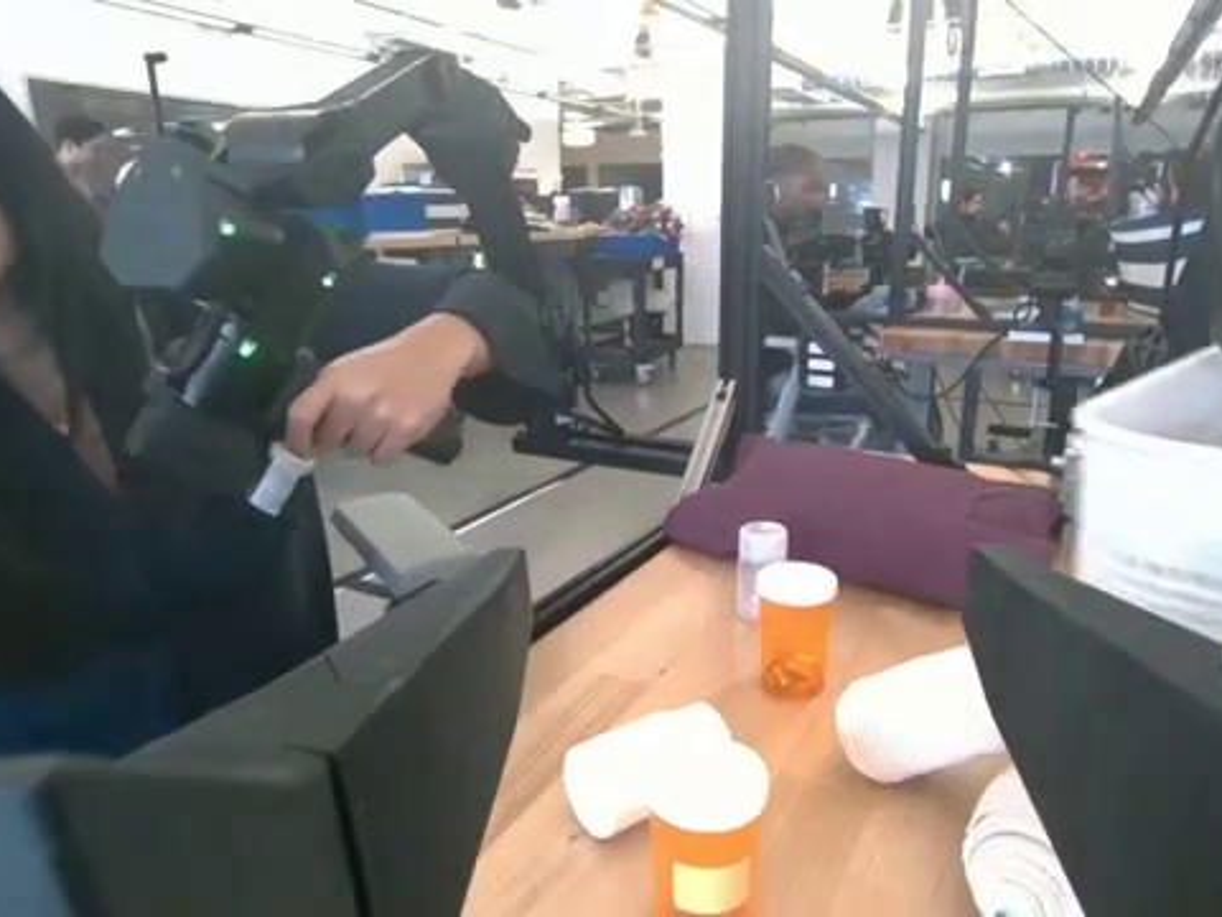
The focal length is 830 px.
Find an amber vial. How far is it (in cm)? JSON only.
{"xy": [795, 584], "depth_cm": 46.4}
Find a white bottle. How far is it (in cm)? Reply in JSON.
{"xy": [762, 538], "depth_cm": 54.5}
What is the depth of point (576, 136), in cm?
435.4
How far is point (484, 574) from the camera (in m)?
0.096
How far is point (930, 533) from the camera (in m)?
0.594
